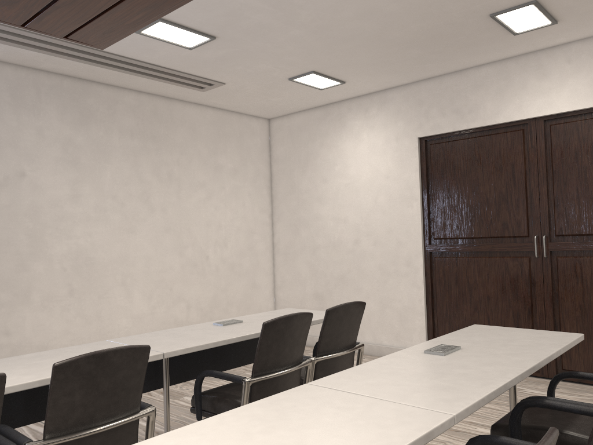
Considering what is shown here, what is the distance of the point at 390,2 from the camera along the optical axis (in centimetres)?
355

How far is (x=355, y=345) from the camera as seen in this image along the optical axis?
10.5 feet

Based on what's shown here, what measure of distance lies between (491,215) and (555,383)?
266 centimetres

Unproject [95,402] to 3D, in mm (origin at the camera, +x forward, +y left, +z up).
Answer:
(1888, 738, -663)

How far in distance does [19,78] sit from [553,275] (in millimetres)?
5030

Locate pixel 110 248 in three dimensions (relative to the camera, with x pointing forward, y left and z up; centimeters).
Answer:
(508, 184, -25)

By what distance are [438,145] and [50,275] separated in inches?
155

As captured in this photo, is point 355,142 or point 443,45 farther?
point 355,142

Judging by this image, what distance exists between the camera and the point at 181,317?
5668 millimetres

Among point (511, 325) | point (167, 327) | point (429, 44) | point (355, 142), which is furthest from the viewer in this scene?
point (355, 142)

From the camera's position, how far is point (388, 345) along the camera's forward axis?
5.61m

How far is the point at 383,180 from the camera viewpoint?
5659 millimetres

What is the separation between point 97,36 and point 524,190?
377 centimetres

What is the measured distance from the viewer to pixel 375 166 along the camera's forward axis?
573 centimetres

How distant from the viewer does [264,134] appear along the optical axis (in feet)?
22.2

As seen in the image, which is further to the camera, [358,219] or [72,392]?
[358,219]

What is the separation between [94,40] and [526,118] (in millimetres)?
3670

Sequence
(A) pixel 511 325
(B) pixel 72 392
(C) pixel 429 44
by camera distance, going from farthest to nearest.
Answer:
1. (A) pixel 511 325
2. (C) pixel 429 44
3. (B) pixel 72 392

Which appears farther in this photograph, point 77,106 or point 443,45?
point 77,106

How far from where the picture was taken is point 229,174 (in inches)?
247

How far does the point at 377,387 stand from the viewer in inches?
71.0

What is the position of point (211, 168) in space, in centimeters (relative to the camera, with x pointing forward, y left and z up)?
(607, 101, 64)

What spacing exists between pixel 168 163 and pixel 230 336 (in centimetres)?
322
